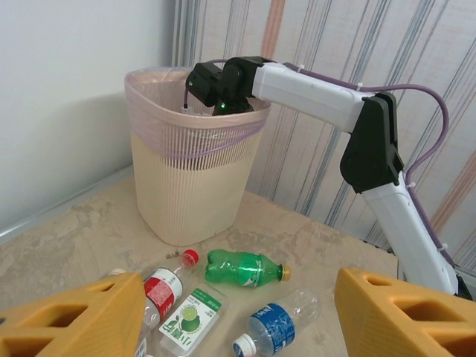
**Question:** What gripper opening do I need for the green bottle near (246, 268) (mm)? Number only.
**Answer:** 60

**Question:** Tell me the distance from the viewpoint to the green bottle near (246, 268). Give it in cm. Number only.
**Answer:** 52.6

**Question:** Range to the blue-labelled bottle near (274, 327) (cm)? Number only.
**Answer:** 42.7

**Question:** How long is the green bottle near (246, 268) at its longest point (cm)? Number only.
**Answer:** 15.8

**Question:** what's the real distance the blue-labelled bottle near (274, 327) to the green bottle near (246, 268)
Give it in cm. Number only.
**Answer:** 12.0

